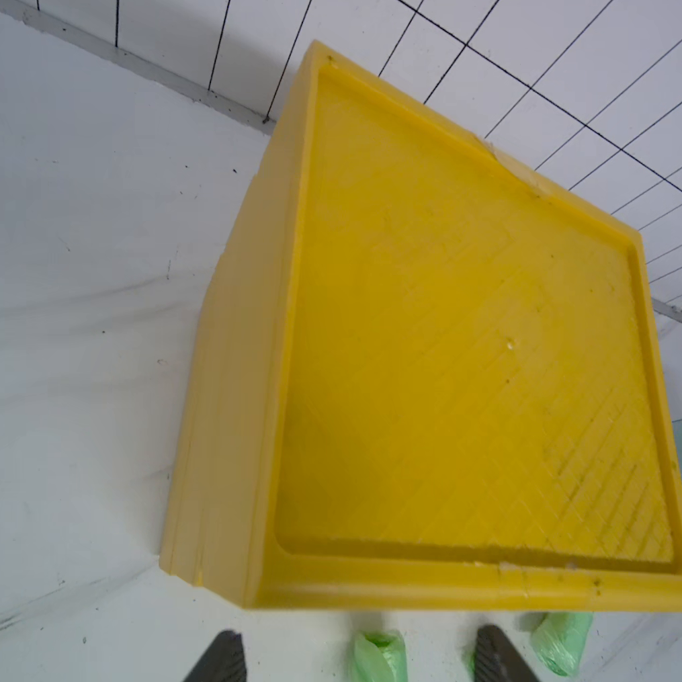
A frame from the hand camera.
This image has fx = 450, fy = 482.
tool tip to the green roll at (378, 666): 260 millimeters.
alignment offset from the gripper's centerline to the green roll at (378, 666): Right 21 millimeters, down 219 millimeters.
